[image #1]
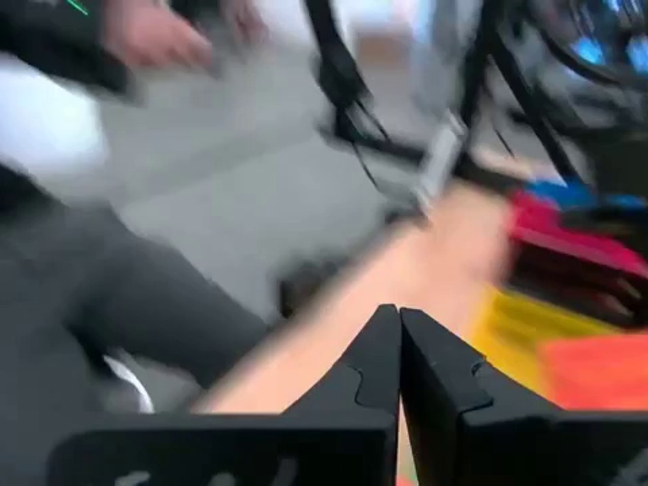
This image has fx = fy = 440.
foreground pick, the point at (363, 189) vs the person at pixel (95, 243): The person at pixel (95, 243)
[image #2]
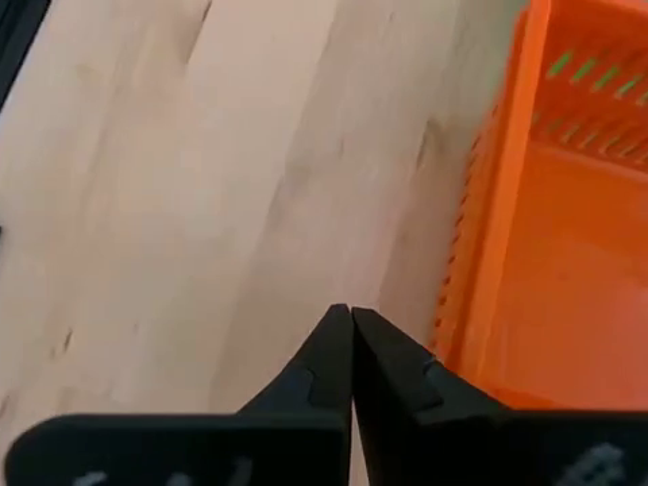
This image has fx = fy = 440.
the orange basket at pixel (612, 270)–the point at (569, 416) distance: 0.15m
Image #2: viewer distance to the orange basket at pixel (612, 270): 0.16m
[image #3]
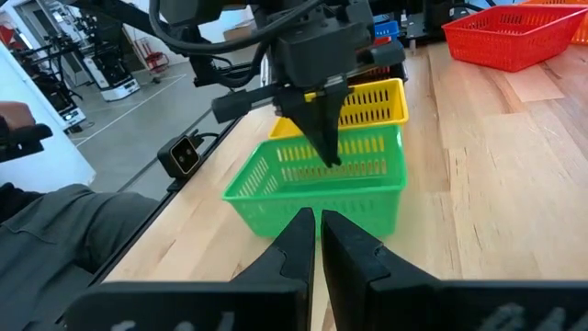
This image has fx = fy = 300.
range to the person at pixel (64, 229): 0.64m
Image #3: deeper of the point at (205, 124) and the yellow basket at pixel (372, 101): The point at (205, 124)
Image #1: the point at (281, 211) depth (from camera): 2.16m
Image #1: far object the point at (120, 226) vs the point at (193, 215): The point at (193, 215)
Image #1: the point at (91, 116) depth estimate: 2.33m
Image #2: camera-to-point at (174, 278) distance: 0.15m
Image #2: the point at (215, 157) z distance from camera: 0.15m
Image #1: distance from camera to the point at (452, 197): 0.69m
